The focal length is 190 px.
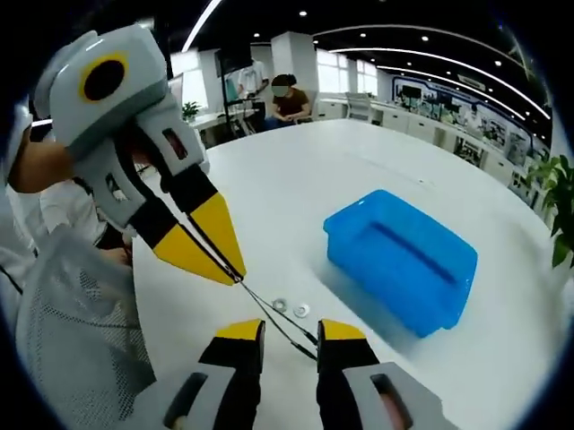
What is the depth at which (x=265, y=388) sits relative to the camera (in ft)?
0.399

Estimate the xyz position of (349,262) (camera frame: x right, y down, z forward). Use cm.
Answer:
(6.3, 3.7, 19.2)

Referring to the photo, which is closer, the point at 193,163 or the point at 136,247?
the point at 193,163

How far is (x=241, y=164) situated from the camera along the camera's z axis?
0.485m

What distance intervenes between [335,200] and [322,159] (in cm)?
19.2

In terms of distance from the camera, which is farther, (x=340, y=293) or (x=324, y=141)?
(x=324, y=141)

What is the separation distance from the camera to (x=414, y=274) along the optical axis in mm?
193

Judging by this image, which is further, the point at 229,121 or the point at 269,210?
the point at 229,121

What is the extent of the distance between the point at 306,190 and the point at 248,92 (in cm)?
246.5

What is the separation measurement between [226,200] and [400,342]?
35.7 centimetres

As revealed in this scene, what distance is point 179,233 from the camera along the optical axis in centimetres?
9.0

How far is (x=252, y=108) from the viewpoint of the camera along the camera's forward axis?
6.281 ft

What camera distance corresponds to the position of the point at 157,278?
8.49 inches

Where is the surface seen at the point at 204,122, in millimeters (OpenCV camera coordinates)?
(-946, -1167, 1728)

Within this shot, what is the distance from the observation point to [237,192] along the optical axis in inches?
14.55

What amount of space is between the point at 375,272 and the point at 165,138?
19.6cm

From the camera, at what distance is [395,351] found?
13.4 cm

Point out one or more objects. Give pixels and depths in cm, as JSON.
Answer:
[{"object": "tweezers", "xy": [261, 298], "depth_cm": 19.5}]
